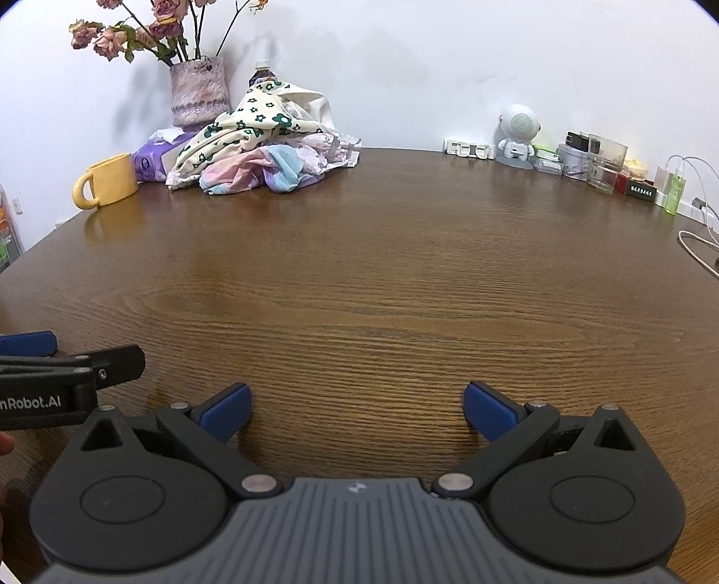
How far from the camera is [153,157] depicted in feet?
1.62

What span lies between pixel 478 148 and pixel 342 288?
542 millimetres

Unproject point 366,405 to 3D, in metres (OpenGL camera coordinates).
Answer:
(0.003, -0.048, -0.156)

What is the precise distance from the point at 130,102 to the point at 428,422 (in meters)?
1.03

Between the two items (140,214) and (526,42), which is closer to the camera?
(140,214)

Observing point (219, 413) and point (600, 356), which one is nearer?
point (219, 413)

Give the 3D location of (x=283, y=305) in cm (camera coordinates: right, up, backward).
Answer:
(-5.0, 0.0, -21.9)

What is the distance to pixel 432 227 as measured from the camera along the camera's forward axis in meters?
0.32

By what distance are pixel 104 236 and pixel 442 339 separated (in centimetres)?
42.6

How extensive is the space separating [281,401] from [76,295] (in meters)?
0.25

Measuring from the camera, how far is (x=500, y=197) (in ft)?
1.34

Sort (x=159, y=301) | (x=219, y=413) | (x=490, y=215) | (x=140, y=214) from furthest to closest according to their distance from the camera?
(x=140, y=214) → (x=490, y=215) → (x=159, y=301) → (x=219, y=413)

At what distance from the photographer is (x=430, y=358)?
0.593 feet

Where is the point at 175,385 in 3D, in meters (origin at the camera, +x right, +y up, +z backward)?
(-0.102, -0.044, -0.163)

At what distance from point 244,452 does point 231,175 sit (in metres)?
0.38

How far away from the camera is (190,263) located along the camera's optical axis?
26.8 centimetres

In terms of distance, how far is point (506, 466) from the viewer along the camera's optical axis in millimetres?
61

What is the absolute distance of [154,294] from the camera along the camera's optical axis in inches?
9.14

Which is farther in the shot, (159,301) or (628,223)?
(628,223)

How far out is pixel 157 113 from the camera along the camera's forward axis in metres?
0.66

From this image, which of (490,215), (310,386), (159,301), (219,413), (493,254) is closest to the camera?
(219,413)

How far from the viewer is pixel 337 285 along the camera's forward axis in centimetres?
23.7

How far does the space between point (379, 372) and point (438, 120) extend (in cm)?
63.4
